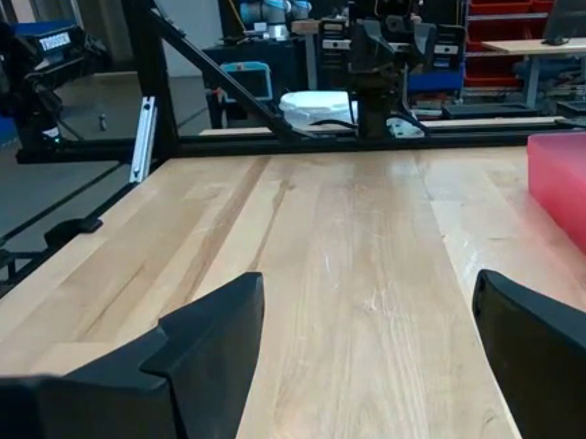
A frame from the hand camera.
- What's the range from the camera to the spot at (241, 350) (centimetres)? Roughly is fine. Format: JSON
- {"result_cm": 9}
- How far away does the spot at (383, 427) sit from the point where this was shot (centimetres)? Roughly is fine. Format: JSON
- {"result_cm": 26}
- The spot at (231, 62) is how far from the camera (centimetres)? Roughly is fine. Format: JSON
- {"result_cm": 267}
